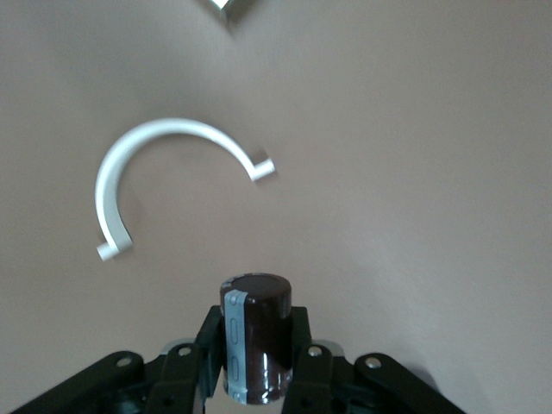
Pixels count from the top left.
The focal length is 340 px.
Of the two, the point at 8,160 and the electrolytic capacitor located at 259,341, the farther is the point at 8,160.
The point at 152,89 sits 325 mm from the camera.
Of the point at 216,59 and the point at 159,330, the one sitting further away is the point at 159,330.
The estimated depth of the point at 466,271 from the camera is 366 mm.
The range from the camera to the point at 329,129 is 334 mm.
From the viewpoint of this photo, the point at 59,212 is 351 mm away.
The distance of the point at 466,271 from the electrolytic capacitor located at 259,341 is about 319 mm.
